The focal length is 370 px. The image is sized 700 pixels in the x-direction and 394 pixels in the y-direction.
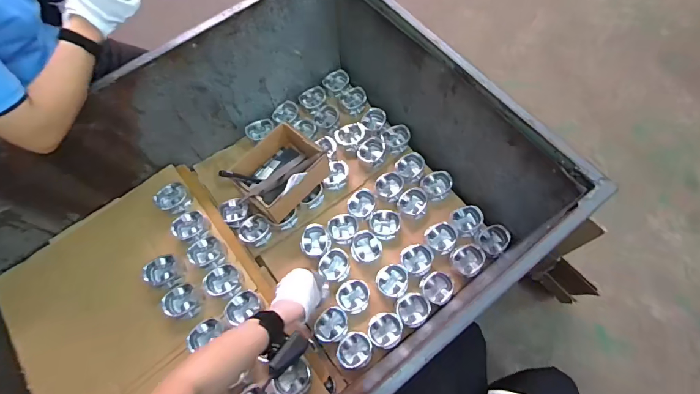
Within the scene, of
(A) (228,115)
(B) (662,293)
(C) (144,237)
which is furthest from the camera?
(B) (662,293)

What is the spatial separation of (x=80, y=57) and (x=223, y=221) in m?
0.434

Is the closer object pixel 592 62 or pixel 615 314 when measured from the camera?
pixel 615 314

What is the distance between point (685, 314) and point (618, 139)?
2.292ft

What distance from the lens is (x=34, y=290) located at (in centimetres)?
79.6

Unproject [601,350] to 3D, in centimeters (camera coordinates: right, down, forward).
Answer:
(76.7, 46.7, 111.7)

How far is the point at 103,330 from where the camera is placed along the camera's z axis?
30.92 inches

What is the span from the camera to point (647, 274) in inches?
44.07

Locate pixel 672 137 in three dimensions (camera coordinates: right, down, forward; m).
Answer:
(1.176, -0.217, 1.335)

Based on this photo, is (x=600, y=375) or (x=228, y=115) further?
(x=600, y=375)

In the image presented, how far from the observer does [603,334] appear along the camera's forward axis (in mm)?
1123

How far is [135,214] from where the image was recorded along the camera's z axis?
2.915 feet

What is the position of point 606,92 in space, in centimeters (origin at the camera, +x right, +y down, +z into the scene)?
(104.4, -42.8, 149.5)

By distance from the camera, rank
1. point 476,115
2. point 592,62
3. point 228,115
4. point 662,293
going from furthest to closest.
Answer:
point 592,62
point 662,293
point 228,115
point 476,115

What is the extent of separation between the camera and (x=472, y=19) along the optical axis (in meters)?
1.718

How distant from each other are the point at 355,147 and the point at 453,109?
325 mm

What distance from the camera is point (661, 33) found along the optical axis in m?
1.722

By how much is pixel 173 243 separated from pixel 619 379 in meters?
1.315

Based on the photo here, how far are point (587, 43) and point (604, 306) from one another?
1089 mm

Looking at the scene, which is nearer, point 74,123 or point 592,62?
point 74,123

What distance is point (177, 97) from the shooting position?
32.93 inches

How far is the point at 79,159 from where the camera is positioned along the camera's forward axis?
80.7 centimetres

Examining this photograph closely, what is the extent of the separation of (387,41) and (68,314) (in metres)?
0.902
